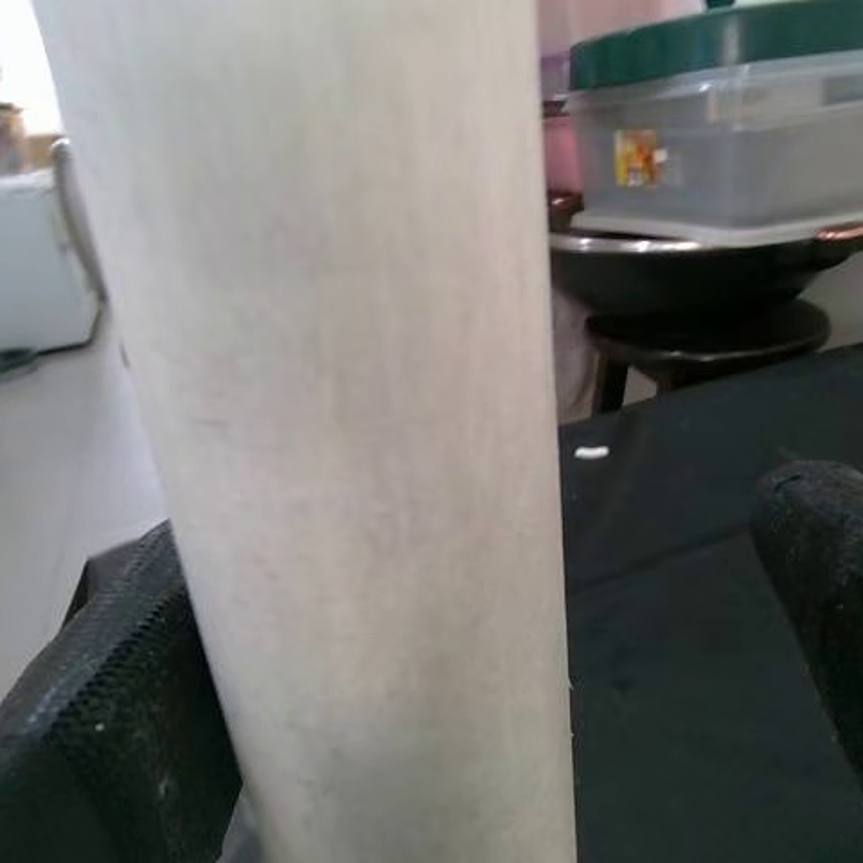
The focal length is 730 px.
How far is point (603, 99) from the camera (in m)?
0.76
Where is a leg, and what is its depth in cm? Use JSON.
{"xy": [346, 414], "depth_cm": 5.1}
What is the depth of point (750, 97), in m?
0.63
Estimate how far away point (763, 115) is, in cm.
63.7
